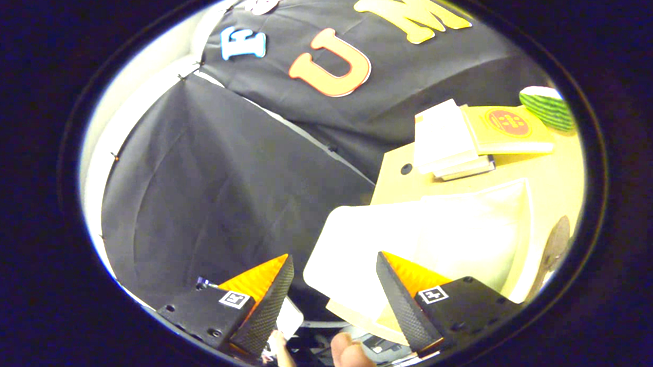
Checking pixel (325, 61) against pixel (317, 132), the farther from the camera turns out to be pixel (317, 132).
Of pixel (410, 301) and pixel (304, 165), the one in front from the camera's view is pixel (410, 301).
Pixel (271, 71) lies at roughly 706 millimeters from the camera.
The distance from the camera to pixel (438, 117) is 433 millimeters.
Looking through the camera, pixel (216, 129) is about 778 millimeters away.
